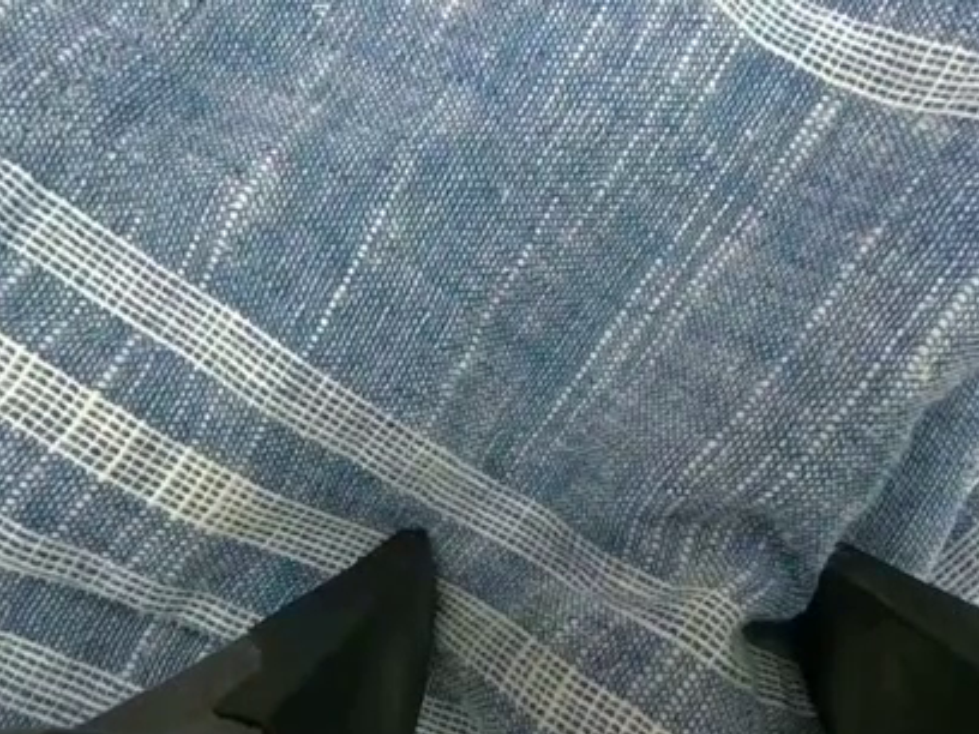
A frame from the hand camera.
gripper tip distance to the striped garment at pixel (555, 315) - 1.5 inches
